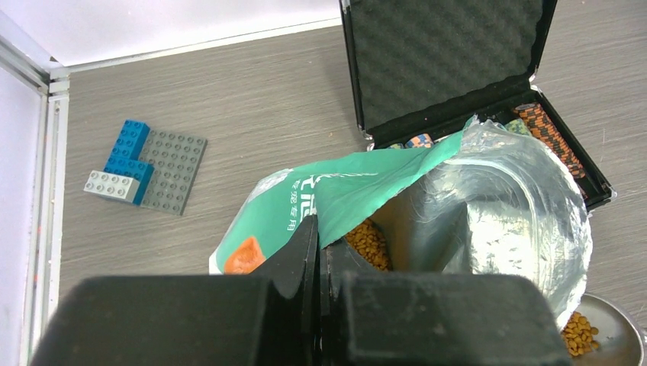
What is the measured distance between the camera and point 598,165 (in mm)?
515

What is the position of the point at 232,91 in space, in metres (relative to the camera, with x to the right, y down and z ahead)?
(-0.157, -0.159, 0.567)

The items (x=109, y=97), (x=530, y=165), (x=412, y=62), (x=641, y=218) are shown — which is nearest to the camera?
(x=530, y=165)

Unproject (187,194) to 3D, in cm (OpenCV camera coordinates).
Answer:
(-20.7, 1.7, 50.0)

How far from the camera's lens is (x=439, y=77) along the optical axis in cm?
47.7

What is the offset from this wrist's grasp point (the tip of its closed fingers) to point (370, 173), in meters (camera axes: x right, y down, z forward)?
(0.025, -0.023, 0.003)

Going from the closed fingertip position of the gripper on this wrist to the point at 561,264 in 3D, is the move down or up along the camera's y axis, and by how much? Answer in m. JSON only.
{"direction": "down", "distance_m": 0.019}

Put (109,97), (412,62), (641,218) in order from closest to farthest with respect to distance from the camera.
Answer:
(412,62) → (641,218) → (109,97)

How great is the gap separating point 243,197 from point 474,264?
39.3 centimetres

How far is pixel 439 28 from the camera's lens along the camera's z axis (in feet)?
1.40

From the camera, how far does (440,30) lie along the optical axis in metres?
0.43

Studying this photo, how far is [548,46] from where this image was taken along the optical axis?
59.0cm

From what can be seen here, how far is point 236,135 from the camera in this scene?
539 millimetres

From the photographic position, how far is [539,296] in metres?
0.03

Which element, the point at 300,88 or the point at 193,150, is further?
the point at 300,88

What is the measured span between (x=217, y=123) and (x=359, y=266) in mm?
510

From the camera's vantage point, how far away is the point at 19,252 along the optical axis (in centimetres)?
50.9

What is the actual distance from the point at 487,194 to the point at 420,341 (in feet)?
0.52

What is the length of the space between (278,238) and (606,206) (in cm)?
56.1

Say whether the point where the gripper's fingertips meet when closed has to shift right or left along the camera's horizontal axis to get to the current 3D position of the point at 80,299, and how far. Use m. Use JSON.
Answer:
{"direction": "left", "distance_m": 0.021}

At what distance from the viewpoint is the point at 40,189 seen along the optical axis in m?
0.54

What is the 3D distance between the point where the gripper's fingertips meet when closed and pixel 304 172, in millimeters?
33

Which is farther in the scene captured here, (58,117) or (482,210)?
(58,117)

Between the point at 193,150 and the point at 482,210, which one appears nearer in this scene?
the point at 482,210

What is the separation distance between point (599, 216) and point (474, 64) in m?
0.29

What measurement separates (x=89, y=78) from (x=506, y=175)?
68.1 centimetres

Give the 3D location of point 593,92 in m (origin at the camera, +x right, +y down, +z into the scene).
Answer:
(0.464, -0.156, 0.559)
